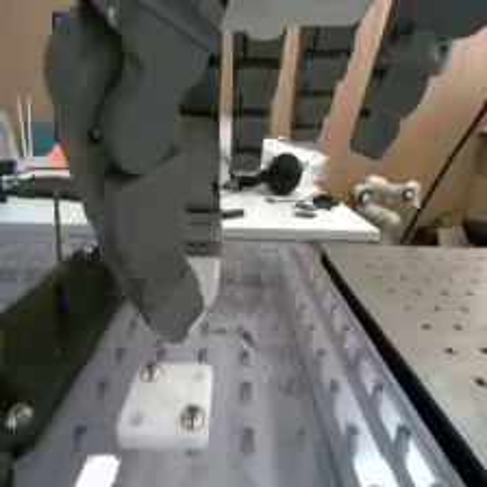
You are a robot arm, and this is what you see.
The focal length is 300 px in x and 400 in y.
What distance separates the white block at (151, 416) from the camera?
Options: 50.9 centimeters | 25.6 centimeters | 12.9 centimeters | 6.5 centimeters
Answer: 12.9 centimeters
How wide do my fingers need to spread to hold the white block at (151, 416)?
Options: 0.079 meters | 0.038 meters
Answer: 0.038 meters
